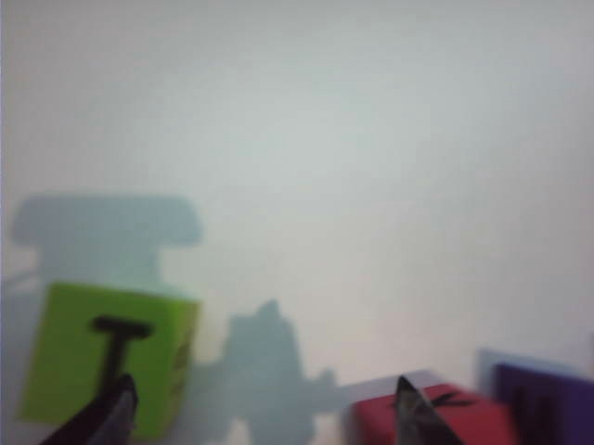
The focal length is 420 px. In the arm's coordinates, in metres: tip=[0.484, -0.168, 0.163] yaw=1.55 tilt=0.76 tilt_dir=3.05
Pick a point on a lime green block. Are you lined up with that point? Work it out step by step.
Lime green block: at (91, 322)
Going straight down, the gripper lands at: (269, 360)
Offset right in the picture ~ -0.064 m
Offset up in the picture ~ 0.015 m
Picture right, in the arm's axes = (cos(yaw), sin(yaw)) = (cos(1.55), sin(1.55)) = (0.021, 1.000)
Picture up, in the arm's axes = (-sin(yaw), cos(yaw)) = (-1.000, 0.021)
Move = offset right * picture right + offset up * picture up = -0.064 * (0.021, 1.000) + 0.015 * (-1.000, 0.021) = (-0.016, -0.064) m
Target = tip + move = (0.484, -0.168) + (-0.016, -0.064) = (0.468, -0.232) m
Distance to move = sqrt((-0.016)**2 + (-0.064)**2) = 0.066 m
Lined up (within 0.02 m)? 0.066 >= 0.02, so no
